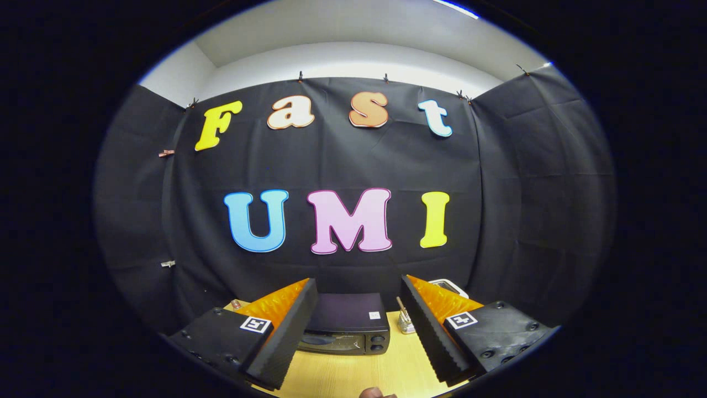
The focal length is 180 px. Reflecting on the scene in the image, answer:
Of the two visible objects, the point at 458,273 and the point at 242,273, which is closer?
the point at 242,273

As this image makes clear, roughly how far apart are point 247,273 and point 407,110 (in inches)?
50.30

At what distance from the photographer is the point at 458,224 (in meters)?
0.838

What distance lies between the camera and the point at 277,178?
745 mm

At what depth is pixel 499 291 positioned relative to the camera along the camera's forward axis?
2.157 feet

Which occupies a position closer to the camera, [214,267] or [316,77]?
[214,267]

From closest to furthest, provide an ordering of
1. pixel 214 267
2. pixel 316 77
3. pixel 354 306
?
pixel 354 306
pixel 214 267
pixel 316 77

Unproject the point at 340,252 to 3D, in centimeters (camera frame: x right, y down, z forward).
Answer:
(-7.8, 23.0, 75.5)

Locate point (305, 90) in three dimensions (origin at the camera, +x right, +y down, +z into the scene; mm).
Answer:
(-300, -746, 784)

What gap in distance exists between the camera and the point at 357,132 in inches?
31.58

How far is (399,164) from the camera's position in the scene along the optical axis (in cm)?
81.5

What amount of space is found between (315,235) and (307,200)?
6.82 inches

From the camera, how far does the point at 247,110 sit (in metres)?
0.735

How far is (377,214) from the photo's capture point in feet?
2.565

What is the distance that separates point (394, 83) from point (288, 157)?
0.821 meters

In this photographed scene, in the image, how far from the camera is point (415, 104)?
2.816 feet

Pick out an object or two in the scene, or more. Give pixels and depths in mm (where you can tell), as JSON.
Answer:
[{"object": "light wooden table", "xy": [359, 373]}, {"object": "dark toaster oven", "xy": [347, 327], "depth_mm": 372}]

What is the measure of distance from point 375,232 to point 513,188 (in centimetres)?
78.8
